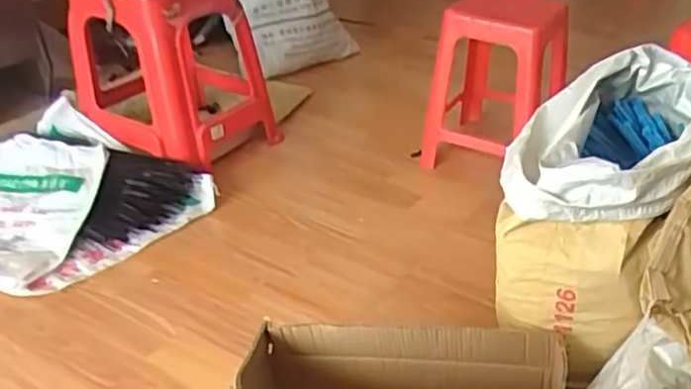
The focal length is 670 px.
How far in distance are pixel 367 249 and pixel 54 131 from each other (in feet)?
3.767

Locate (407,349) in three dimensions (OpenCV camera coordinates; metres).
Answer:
(0.102, 0.255, 1.083)

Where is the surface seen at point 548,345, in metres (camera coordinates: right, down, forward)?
(0.317, 0.236, 0.998)

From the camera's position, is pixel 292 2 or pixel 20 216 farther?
pixel 292 2

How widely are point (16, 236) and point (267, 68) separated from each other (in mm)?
1216

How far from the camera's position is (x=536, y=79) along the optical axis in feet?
6.619

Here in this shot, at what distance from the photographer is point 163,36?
188.8cm

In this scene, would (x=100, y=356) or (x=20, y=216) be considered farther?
(x=20, y=216)

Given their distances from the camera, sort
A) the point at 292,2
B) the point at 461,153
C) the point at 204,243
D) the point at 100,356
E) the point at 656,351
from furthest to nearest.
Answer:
the point at 292,2, the point at 461,153, the point at 204,243, the point at 100,356, the point at 656,351

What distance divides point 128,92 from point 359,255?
41.80 inches

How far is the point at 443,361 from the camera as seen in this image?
1.086 metres

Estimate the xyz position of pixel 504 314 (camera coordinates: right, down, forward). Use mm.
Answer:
(260, 196, 1064)

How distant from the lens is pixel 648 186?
33.74 inches

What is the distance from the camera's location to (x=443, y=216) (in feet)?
5.904

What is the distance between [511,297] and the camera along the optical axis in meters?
1.041

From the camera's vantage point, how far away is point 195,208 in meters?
1.882

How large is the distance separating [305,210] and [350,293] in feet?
1.296

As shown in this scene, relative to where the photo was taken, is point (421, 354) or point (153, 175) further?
point (153, 175)

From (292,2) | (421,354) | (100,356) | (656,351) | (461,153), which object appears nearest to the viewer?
(656,351)

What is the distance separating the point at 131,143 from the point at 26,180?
0.922 feet

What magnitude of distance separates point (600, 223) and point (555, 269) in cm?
9.7

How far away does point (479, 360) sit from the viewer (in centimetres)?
106.7

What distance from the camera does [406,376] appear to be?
1133 mm
